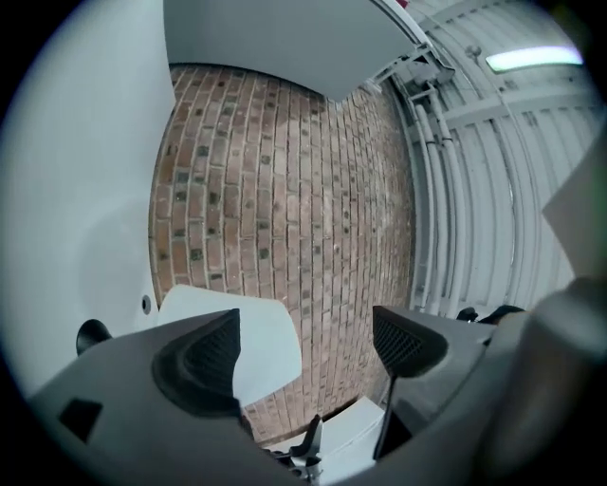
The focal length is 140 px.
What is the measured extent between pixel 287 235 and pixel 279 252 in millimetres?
75

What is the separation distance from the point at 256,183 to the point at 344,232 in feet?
1.520

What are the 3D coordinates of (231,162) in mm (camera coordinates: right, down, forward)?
(-266, -276, 446)

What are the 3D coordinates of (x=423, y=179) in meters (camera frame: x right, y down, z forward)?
(1.205, -0.613, 1.166)

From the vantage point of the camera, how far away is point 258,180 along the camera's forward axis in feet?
1.631

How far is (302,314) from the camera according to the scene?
59.9 centimetres

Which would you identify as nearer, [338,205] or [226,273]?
[226,273]

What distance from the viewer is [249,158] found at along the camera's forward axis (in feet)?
1.561

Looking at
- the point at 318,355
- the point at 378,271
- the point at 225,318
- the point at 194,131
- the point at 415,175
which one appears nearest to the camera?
the point at 225,318

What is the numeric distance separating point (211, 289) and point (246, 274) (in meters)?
0.130

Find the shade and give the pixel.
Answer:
[265, 344]

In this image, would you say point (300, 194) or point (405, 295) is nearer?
point (300, 194)

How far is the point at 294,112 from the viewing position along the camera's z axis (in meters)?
0.551

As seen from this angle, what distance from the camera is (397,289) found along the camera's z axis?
40.26 inches

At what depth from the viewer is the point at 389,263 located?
36.40 inches

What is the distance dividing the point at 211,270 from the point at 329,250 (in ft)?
1.605

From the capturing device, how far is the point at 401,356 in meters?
0.049

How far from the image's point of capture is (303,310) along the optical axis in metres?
0.600
